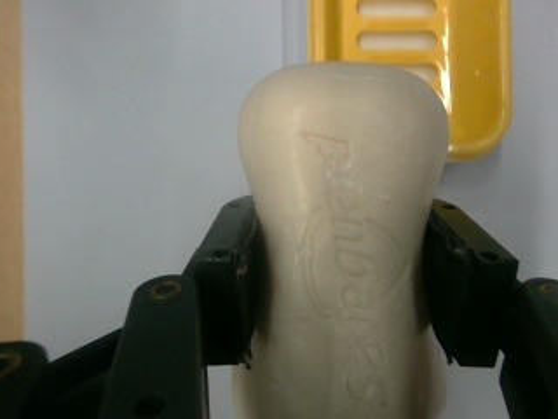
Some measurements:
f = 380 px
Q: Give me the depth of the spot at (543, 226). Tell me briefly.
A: Around 8.0 inches.
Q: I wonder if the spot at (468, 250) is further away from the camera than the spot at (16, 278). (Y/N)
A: N
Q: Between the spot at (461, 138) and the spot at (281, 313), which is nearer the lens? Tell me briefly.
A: The spot at (281, 313) is nearer the lens.
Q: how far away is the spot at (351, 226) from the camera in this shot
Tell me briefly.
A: 2.6 inches from the camera.
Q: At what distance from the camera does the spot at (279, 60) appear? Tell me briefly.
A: I'd estimate 8.3 inches.
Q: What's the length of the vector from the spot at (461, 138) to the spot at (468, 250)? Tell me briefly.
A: They're about 5.0 inches apart.
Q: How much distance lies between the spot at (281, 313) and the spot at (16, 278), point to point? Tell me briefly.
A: It's about 8.4 inches.
